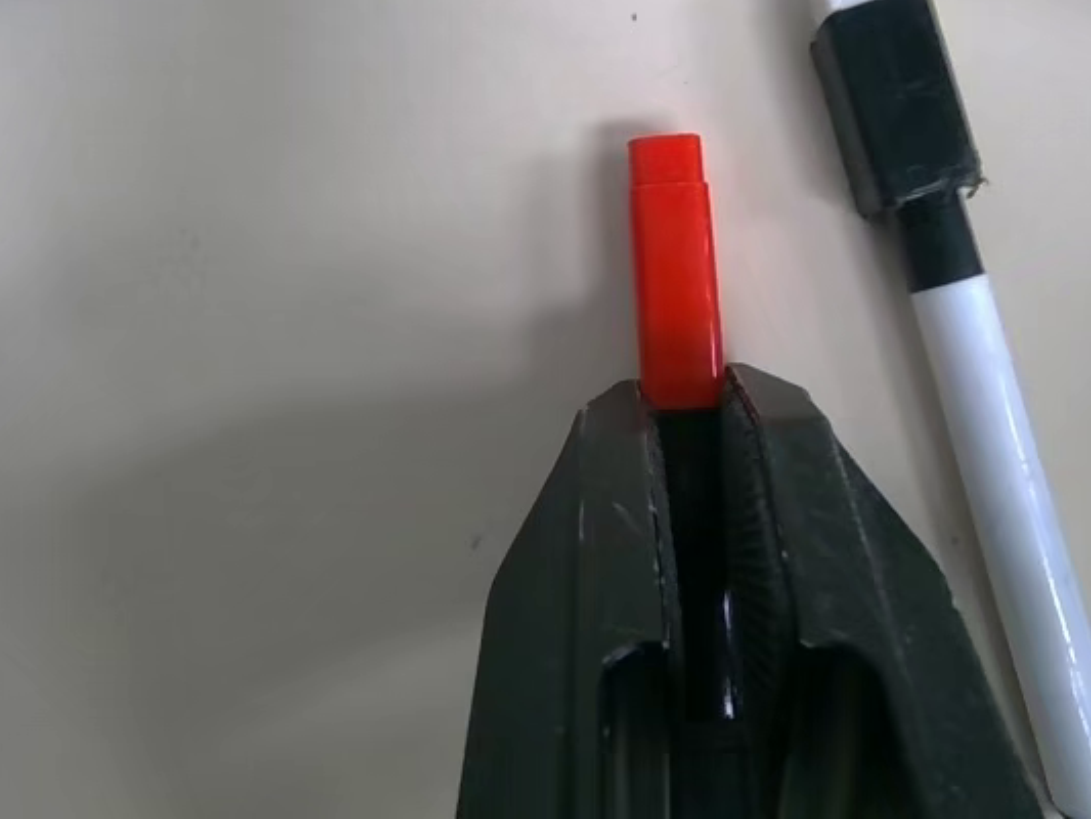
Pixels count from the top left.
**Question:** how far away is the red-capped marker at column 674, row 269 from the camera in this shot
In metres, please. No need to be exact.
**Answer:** 0.10 metres

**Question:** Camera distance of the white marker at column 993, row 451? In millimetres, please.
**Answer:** 98 millimetres

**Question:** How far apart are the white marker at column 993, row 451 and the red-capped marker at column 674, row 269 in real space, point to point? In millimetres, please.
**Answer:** 45 millimetres

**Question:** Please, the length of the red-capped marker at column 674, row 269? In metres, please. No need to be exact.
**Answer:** 0.03 metres

